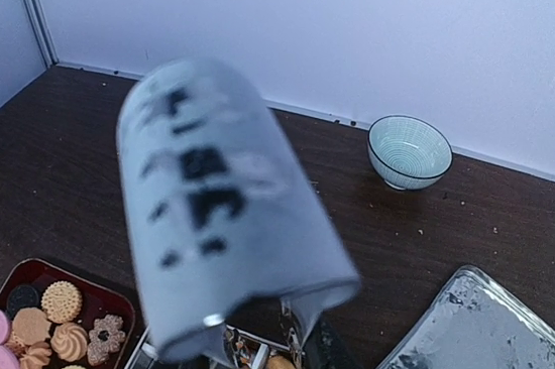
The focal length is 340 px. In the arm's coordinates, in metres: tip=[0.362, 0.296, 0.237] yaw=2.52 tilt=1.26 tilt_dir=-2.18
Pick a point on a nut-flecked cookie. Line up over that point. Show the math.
Nut-flecked cookie: at (61, 298)
Spot straight below the gripper: below the image
Gap right in the image ≈ -0.206 m
Gap up in the image ≈ 0.084 m
Image right, in the arm's axes = (cos(yaw), sin(yaw)) = (cos(2.52), sin(2.52)) = (-0.813, 0.582)
Image up, in the arm's axes = (-sin(yaw), cos(yaw)) = (-0.582, -0.813)
Move = gap right × image right + gap up × image up = -0.206 × (-0.813, 0.582) + 0.084 × (-0.582, -0.813) = (0.119, -0.188) m
Goal = tip + move = (0.362, 0.296) + (0.119, -0.188) = (0.481, 0.108) m
Length of the move = √(0.119² + (-0.188)²) = 0.222 m
Lined up before moving (within 0.02 m)? 0.222 ≥ 0.02, so no
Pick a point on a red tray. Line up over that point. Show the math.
Red tray: at (34, 271)
Spot straight below the gripper: below the image
Gap right in the image ≈ -0.255 m
Gap up in the image ≈ 0.112 m
Image right, in the arm's axes = (cos(yaw), sin(yaw)) = (cos(2.52), sin(2.52)) = (-0.813, 0.582)
Image up, in the arm's axes = (-sin(yaw), cos(yaw)) = (-0.582, -0.813)
Move = gap right × image right + gap up × image up = -0.255 × (-0.813, 0.582) + 0.112 × (-0.582, -0.813) = (0.142, -0.239) m
Goal = tip + move = (0.362, 0.296) + (0.142, -0.239) = (0.504, 0.057) m
Length of the move = √(0.142² + (-0.239)²) = 0.278 m
Lined up before moving (within 0.02 m)? 0.278 ≥ 0.02, so no
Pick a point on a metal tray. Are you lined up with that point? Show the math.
Metal tray: at (478, 341)
Spot straight below the gripper: below the image
Gap right in the image ≈ 0.223 m
Gap up in the image ≈ 0.028 m
Image right, in the arm's axes = (cos(yaw), sin(yaw)) = (cos(2.52), sin(2.52)) = (-0.813, 0.582)
Image up, in the arm's axes = (-sin(yaw), cos(yaw)) = (-0.582, -0.813)
Move = gap right × image right + gap up × image up = 0.223 × (-0.813, 0.582) + 0.028 × (-0.582, -0.813) = (-0.198, 0.107) m
Goal = tip + move = (0.362, 0.296) + (-0.198, 0.107) = (0.164, 0.403) m
Length of the move = √((-0.198)² + 0.107²) = 0.225 m
Lined up (within 0.02 m)? 0.225 ≥ 0.02, so no
